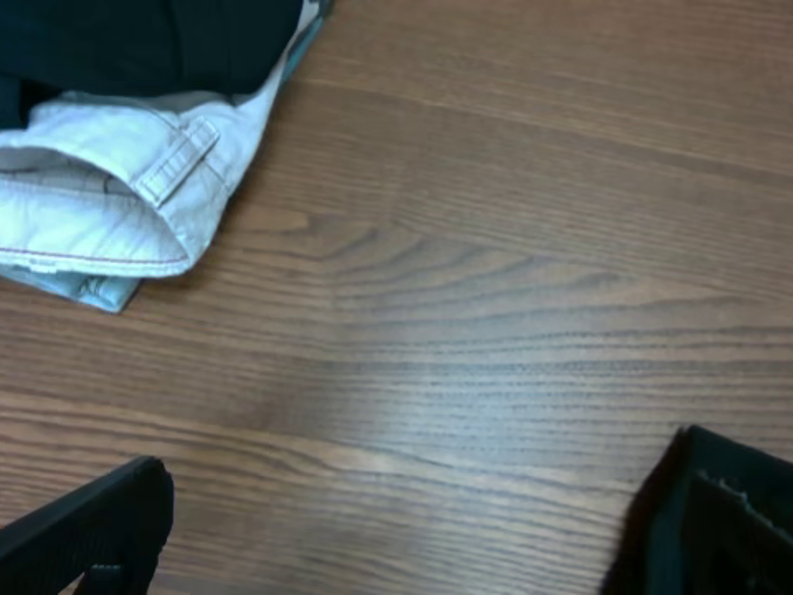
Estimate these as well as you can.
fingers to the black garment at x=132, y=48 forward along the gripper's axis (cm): 16.8
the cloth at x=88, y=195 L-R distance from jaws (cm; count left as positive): 15.4
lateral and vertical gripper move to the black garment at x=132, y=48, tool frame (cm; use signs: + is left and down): (12.0, -6.8)
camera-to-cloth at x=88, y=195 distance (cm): 24.1
